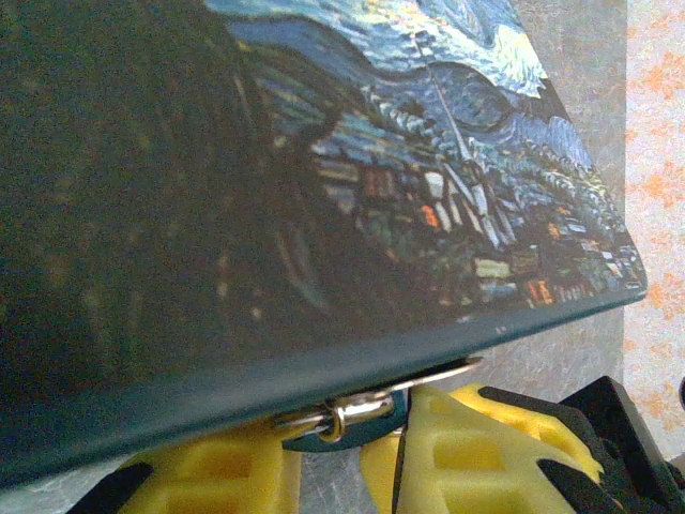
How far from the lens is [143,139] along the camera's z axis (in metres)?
0.042

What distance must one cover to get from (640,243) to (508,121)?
1.953 feet

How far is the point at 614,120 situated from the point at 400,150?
547 mm

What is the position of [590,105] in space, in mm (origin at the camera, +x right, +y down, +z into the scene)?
(258, -156, 426)

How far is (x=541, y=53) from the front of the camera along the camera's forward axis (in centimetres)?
34.4

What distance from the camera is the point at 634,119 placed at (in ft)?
1.856

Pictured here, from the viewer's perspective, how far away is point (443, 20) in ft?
0.292

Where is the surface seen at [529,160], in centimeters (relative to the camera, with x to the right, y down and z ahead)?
(3.9, -2.0, 8.6)

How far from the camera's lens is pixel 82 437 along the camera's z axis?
3.2 cm

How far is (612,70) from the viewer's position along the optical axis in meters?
0.482

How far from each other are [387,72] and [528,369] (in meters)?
0.319

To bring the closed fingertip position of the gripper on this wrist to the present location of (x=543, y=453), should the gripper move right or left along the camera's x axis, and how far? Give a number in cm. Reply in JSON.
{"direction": "right", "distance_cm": 3.1}

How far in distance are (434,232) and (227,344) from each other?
0.033 meters

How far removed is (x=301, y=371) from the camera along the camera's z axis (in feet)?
0.137

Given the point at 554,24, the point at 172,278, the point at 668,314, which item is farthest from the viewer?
the point at 668,314

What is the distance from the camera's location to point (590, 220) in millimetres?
91

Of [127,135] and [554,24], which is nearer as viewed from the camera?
[127,135]

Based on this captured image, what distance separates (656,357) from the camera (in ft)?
1.769

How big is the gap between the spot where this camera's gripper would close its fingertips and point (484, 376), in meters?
0.215

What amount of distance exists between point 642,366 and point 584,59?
398 millimetres

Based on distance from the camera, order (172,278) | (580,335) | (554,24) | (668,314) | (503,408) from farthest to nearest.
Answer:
(668,314) → (580,335) → (554,24) → (503,408) → (172,278)

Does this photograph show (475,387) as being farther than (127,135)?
Yes

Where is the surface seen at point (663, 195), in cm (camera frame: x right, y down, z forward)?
(42.2, -8.1, 54.0)

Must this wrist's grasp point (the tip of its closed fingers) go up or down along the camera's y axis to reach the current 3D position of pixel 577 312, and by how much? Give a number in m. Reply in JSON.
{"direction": "up", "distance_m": 0.025}

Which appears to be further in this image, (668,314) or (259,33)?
(668,314)

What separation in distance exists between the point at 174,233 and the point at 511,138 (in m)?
0.071

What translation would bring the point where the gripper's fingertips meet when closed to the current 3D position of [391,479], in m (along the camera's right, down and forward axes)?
(0.014, 0.026, 0.021)
